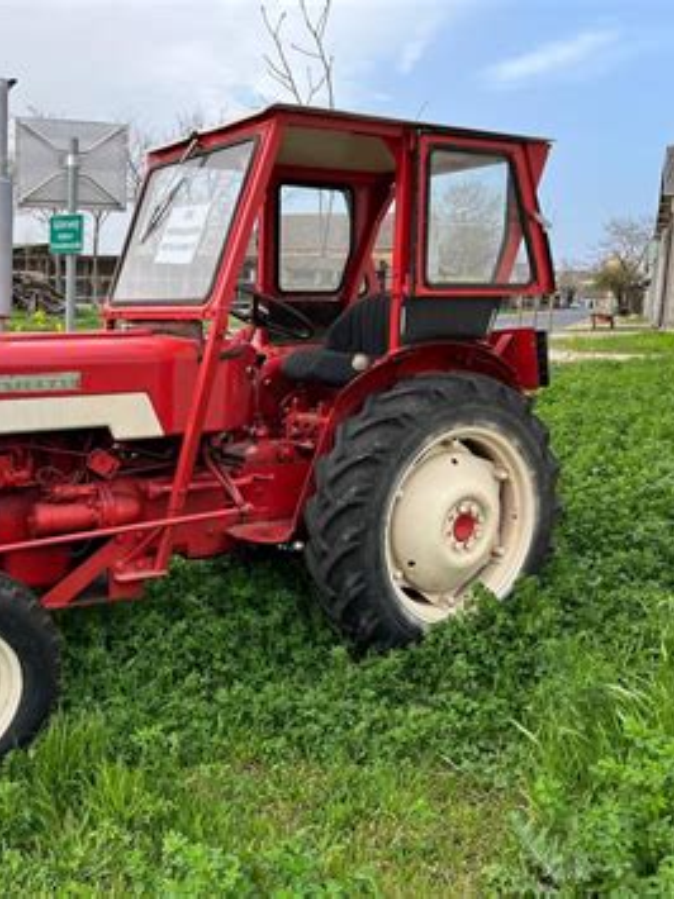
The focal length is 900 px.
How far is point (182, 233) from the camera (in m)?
3.62
